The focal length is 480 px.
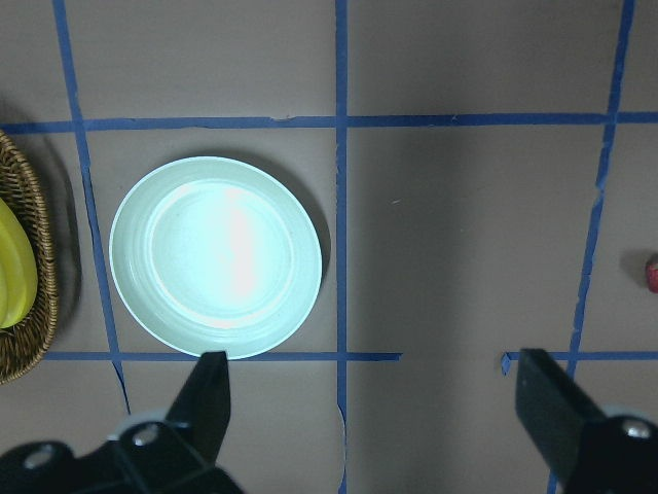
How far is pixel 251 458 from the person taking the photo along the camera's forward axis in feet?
1.76

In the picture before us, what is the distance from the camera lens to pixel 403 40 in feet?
1.32

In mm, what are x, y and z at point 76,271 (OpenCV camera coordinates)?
(-256, 26, 472)

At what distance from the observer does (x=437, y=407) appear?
0.51 metres

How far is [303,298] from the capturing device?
17.97 inches

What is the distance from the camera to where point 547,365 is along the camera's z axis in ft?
0.43

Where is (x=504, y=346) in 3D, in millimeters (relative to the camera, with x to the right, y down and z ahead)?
(170, 103, 489)

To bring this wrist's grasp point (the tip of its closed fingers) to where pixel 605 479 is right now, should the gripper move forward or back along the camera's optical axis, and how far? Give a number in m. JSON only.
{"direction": "back", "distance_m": 0.079}

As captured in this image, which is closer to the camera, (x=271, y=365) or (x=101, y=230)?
(x=101, y=230)

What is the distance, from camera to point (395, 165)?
0.43 metres

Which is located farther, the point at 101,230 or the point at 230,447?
the point at 230,447

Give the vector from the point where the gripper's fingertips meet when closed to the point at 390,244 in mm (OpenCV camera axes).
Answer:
(39, -39, 299)

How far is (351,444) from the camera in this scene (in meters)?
0.53

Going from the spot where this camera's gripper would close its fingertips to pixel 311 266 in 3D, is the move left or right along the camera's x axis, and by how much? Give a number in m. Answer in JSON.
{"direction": "left", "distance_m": 0.036}

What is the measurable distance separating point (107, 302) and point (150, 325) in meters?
0.06

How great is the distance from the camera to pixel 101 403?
51.8 centimetres

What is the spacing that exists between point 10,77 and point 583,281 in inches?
21.93

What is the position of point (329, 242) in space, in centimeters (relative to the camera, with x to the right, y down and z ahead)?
(-0.7, -0.3, 45.8)

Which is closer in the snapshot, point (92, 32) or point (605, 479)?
point (605, 479)

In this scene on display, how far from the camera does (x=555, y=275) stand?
1.526 ft

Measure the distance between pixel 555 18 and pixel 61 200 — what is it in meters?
0.47

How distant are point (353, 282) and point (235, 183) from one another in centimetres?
14.5

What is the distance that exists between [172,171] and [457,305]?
0.30 meters

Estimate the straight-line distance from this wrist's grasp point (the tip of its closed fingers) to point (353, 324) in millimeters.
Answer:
328

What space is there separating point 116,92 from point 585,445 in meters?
0.44

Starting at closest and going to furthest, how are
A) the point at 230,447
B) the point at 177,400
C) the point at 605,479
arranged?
the point at 605,479 < the point at 177,400 < the point at 230,447

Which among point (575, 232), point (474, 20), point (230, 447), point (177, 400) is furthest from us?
point (230, 447)
